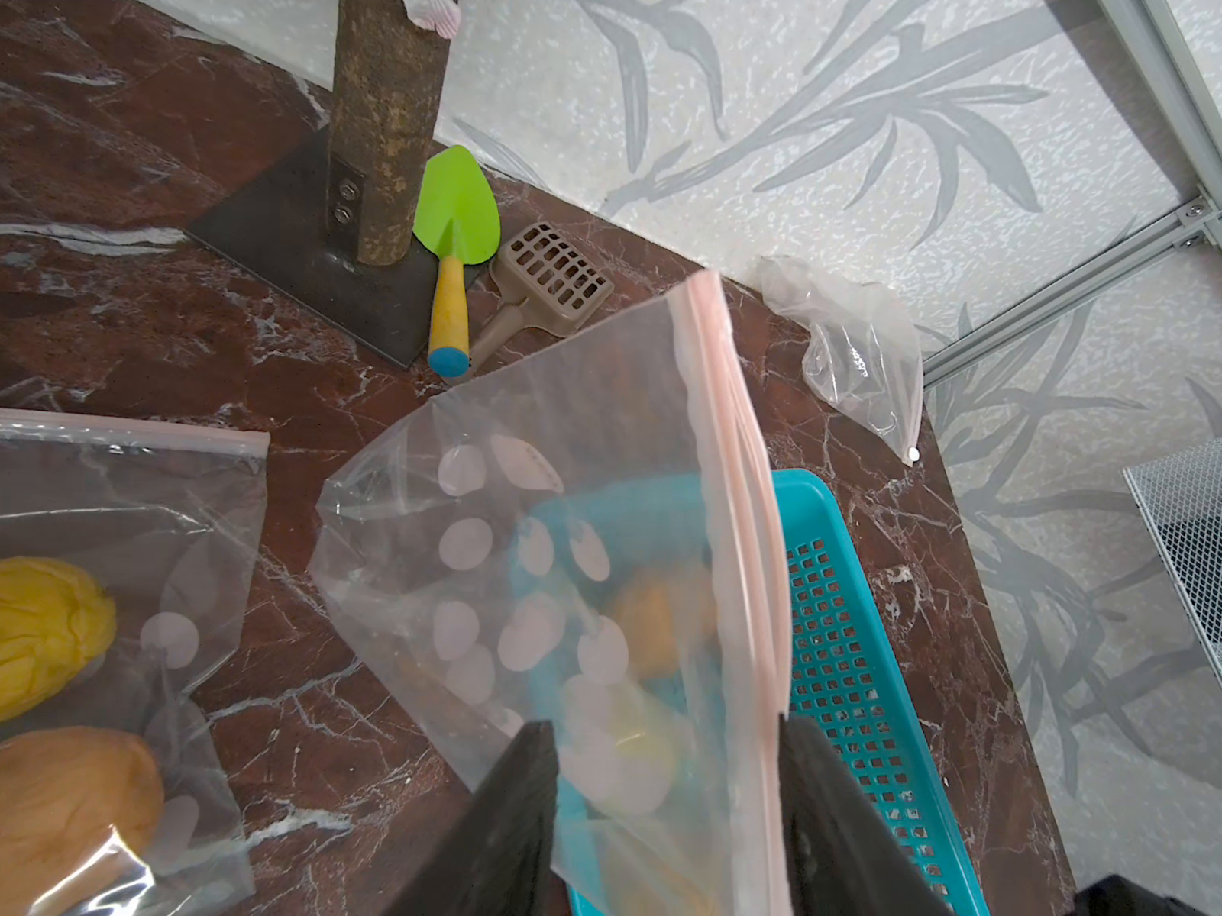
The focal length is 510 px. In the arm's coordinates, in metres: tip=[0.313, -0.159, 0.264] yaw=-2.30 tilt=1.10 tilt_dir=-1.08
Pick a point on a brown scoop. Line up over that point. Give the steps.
Brown scoop: pixel (551, 276)
Where the gripper would land: (405, 764)
Offset right in the picture ≈ 0.028 m
Offset up in the picture ≈ 0.340 m
Picture right, in the arm's axes = (cos(yaw), sin(yaw)) = (cos(-2.30), sin(-2.30)) = (-0.666, -0.746)
Picture up, in the arm's axes = (-sin(yaw), cos(yaw)) = (0.746, -0.666)
Move = offset right × picture right + offset up × picture up = 0.028 × (-0.666, -0.746) + 0.340 × (0.746, -0.666) = (0.235, -0.247) m
Goal = tip + move = (0.313, -0.159) + (0.235, -0.247) = (0.548, -0.406) m
Length of the move = √(0.235² + (-0.247)²) = 0.341 m
Lined up to begin with (within 0.02 m)? 0.341 ≥ 0.02, so no
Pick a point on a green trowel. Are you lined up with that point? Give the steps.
Green trowel: pixel (455, 208)
Where the gripper would land: (405, 764)
Offset right in the picture ≈ -0.055 m (measured in the arm's xy plane; from this camera angle, the point appears right of the landing spot)
Offset up in the picture ≈ 0.371 m
Picture right, in the arm's axes = (cos(yaw), sin(yaw)) = (cos(-2.30), sin(-2.30)) = (-0.666, -0.746)
Picture up, in the arm's axes = (-sin(yaw), cos(yaw)) = (0.746, -0.666)
Move = offset right × picture right + offset up × picture up = -0.055 × (-0.666, -0.746) + 0.371 × (0.746, -0.666) = (0.313, -0.206) m
Goal = tip + move = (0.313, -0.159) + (0.313, -0.206) = (0.626, -0.365) m
Length of the move = √(0.313² + (-0.206)²) = 0.375 m
Lined up (within 0.02 m)? 0.375 ≥ 0.02, so no
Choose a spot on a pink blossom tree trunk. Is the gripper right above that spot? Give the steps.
Pink blossom tree trunk: pixel (383, 127)
Where the gripper would land: (405, 764)
Offset right in the picture ≈ -0.101 m
Offset up in the picture ≈ 0.283 m
Picture right, in the arm's axes = (cos(yaw), sin(yaw)) = (cos(-2.30), sin(-2.30)) = (-0.666, -0.746)
Picture up, in the arm's axes = (-sin(yaw), cos(yaw)) = (0.746, -0.666)
Move = offset right × picture right + offset up × picture up = -0.101 × (-0.666, -0.746) + 0.283 × (0.746, -0.666) = (0.278, -0.113) m
Goal = tip + move = (0.313, -0.159) + (0.278, -0.113) = (0.591, -0.272) m
Length of the move = √(0.278² + (-0.113)²) = 0.300 m
Lined up (within 0.02 m)? 0.300 ≥ 0.02, so no
